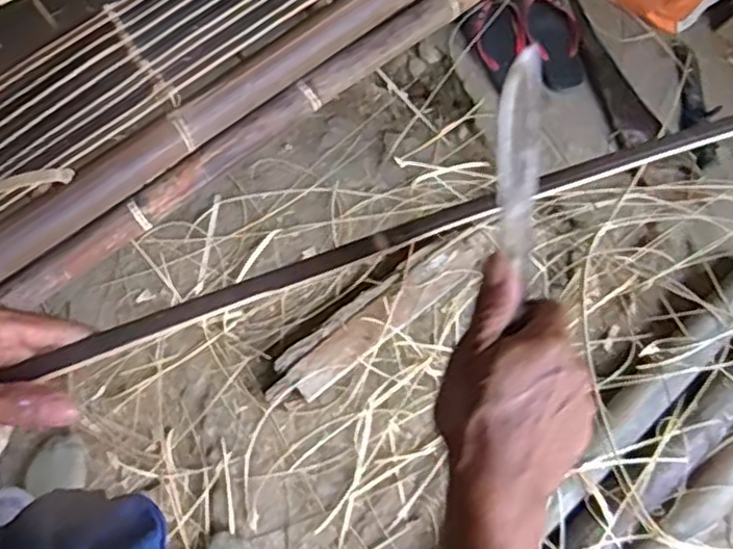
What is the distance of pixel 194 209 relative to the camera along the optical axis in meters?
1.38

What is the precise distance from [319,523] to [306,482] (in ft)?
0.22

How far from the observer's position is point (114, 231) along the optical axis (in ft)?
3.95

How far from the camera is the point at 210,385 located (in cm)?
129.0

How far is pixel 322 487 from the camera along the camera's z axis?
1.25 m

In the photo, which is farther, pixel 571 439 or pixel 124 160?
pixel 124 160

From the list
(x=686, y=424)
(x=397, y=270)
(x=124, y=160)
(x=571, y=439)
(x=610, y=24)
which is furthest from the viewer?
(x=610, y=24)

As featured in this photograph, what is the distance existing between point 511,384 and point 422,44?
3.883ft

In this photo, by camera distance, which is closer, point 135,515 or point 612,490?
point 135,515

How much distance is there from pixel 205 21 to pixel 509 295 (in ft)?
2.83

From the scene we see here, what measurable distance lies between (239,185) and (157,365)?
372 mm

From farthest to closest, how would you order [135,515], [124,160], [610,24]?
[610,24] → [124,160] → [135,515]

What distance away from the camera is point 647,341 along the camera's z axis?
1.29 meters

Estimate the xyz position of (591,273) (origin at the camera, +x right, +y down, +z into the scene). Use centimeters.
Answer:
(38.6, -0.2, 131.1)

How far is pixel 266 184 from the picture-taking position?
1.41 m

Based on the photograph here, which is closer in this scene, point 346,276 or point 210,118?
point 210,118

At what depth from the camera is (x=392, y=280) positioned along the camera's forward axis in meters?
1.31

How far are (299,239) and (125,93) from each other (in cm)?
42.4

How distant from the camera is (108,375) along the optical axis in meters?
1.31

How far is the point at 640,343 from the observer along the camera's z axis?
1287 millimetres

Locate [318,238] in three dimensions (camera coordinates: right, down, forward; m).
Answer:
(-0.091, -0.067, 1.375)

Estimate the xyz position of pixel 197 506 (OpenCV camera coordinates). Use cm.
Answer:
(-28.5, 39.1, 124.2)

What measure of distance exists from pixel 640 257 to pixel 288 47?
28.70 inches
